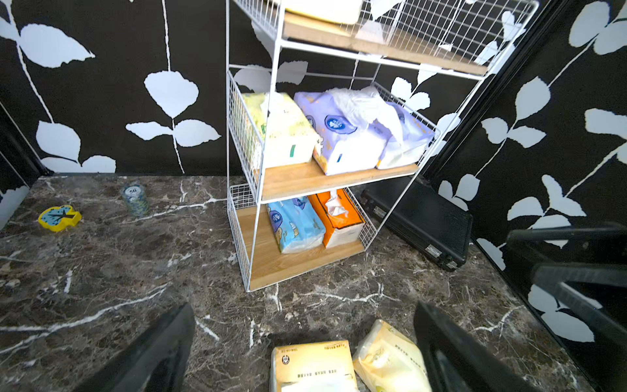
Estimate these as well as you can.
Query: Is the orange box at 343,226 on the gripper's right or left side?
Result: Right
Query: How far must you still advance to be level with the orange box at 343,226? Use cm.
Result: Roughly 34.4 centimeters
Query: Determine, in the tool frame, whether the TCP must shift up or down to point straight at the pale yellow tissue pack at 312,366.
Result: Down
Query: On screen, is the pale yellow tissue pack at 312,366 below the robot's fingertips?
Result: Yes
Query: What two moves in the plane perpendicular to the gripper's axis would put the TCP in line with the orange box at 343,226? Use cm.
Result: Right: 7.9 centimeters and down: 20.2 centimeters
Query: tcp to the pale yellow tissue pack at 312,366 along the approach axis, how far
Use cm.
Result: Roughly 11.8 centimeters
